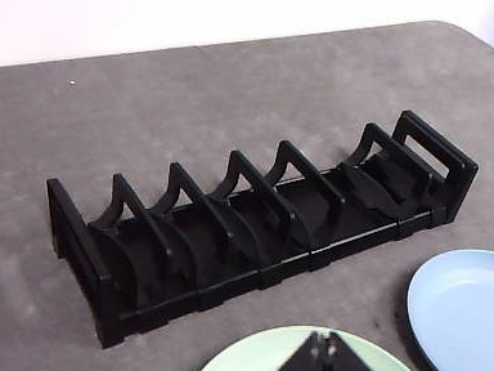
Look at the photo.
| the rack at (149, 268) separation from fingertips (cm) | 38.4 |
| the pale green plate at (241, 369) alignment move from the gripper's centerline (cm; positive means left and down) | (+6.3, +18.1) |
| the pale green plate at (241, 369) offset from the fingertips along pointing direction (cm) | 26.7 |
